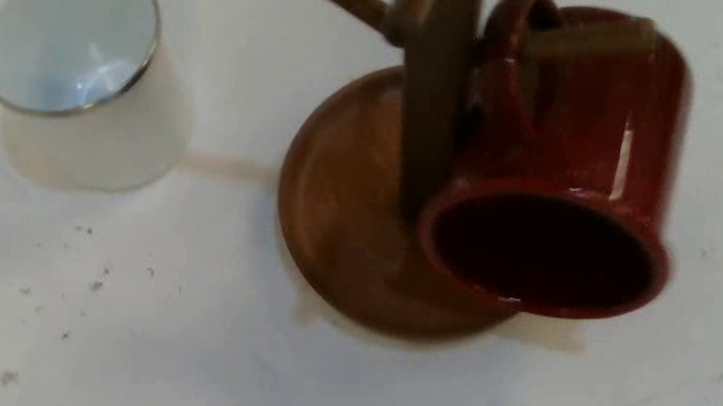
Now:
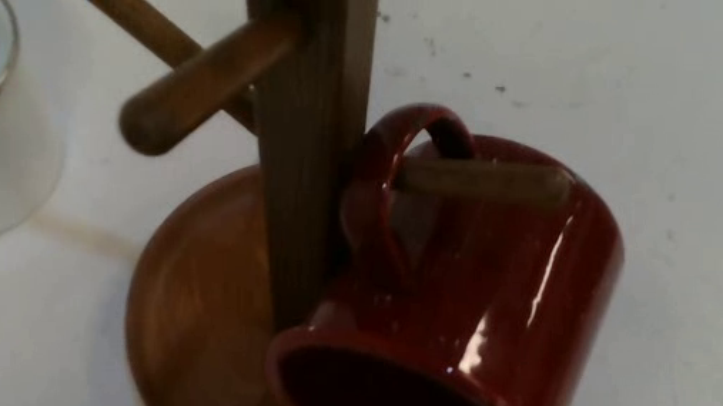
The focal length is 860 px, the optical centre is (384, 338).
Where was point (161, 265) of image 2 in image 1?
[298, 178]
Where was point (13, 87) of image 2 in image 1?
[158, 55]
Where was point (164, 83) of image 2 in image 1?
out of view
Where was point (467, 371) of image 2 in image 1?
[591, 189]
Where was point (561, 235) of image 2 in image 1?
[648, 75]
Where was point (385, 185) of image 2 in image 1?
[508, 58]
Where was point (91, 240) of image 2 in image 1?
[232, 170]
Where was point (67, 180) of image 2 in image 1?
[200, 124]
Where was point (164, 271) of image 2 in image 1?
[301, 182]
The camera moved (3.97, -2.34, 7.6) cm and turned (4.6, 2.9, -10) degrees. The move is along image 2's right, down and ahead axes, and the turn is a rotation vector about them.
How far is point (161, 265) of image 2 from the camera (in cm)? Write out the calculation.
In image 1: (298, 178)
Lens distortion: small
Corrected for the turn = (298, 178) rotated by (-4.6, -2.9, 10) degrees = (278, 231)
Shift in x = 278 - 161 = 117 px
Pixels from centre = 278 - 384 = -106 px
Depth = (focal length · move right - pixels from centre · move ahead) / shift = (860 · 3.97 - (-106) · 7.6) / 117 = (3414.2 - (-805.6)) / 117 = 4219.8 / 117 = 36.1 cm
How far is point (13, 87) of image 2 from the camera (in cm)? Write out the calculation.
In image 1: (158, 55)
Lens distortion: small
Corrected for the turn = (158, 55) rotated by (-4.6, -2.9, 10) degrees = (164, 88)
Shift in x = 164 - 13 = 151 px
Pixels from centre = 164 - 384 = -220 px
Depth = (focal length · move right - pixels from centre · move ahead) / shift = (860 · 3.97 - (-220) · 7.6) / 151 = (3414.2 - (-1672)) / 151 = 5086.2 / 151 = 33.7 cm
